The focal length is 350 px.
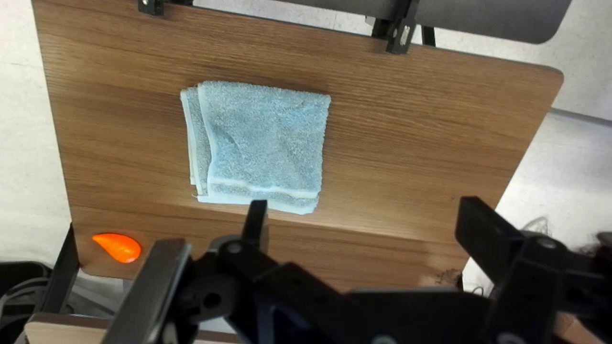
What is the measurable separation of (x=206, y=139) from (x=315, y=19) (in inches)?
27.84

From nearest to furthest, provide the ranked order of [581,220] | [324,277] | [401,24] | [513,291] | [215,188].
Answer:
[513,291]
[401,24]
[215,188]
[324,277]
[581,220]

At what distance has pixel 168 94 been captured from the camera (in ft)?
1.447

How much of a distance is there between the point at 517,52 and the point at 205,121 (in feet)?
3.441

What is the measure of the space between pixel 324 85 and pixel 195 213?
0.277 metres

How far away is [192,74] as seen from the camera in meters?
0.427

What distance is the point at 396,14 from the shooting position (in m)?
0.385

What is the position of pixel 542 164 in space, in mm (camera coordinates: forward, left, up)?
(1250, -841, 32)

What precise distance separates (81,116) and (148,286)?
0.459 meters

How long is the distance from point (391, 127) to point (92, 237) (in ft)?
1.629

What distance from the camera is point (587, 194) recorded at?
1.315m

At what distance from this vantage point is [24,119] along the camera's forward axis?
48.34 inches

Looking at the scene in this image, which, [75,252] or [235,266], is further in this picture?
[75,252]

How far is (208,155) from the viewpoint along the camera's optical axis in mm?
473

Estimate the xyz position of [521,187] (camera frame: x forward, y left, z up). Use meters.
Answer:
(1.303, -0.799, -0.052)

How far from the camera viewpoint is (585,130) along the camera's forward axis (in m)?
1.183

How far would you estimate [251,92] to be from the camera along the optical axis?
0.423 metres

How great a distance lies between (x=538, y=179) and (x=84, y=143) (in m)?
1.405

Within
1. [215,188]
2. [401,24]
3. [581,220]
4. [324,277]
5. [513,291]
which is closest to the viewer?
[513,291]

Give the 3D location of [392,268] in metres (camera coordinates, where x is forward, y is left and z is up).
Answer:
(0.586, -0.145, -0.160)

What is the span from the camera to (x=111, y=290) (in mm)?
1574

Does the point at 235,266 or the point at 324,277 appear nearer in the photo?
the point at 235,266
